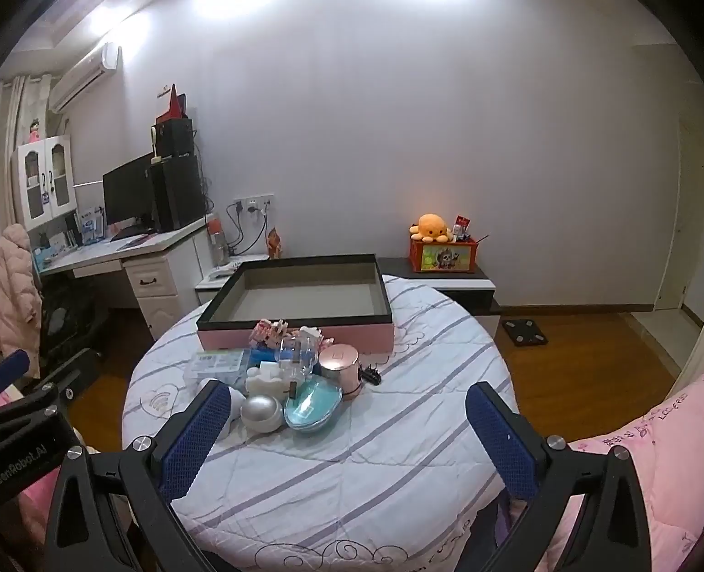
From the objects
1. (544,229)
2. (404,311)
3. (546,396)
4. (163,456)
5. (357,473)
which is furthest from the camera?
(544,229)

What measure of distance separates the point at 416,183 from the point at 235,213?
1.021 metres

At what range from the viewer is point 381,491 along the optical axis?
0.652ft

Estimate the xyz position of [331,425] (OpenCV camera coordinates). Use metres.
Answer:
(-0.021, 0.148, 0.272)

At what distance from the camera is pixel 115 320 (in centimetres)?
181.7

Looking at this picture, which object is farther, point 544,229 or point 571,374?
point 544,229

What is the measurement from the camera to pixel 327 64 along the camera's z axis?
1130mm

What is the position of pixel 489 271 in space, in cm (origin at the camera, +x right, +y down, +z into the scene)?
(85.2, -9.9, 159.6)

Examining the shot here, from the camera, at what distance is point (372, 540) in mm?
156

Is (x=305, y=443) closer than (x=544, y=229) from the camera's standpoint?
Yes

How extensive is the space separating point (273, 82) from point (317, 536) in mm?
1688

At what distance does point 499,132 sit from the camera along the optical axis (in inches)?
48.68

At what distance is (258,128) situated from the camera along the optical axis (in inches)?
50.65

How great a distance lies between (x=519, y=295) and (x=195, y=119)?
7.590ft

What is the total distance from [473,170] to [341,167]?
2.355 feet

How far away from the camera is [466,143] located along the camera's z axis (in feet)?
4.235

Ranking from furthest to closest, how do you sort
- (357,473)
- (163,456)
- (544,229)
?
1. (544,229)
2. (357,473)
3. (163,456)

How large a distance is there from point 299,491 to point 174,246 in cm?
125.7

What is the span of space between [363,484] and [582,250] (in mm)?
2098

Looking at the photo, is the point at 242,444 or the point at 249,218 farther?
the point at 249,218

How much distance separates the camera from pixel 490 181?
4.486 feet

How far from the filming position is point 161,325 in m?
1.201

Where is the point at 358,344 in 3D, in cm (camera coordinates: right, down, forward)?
(0.9, 7.9, 37.6)
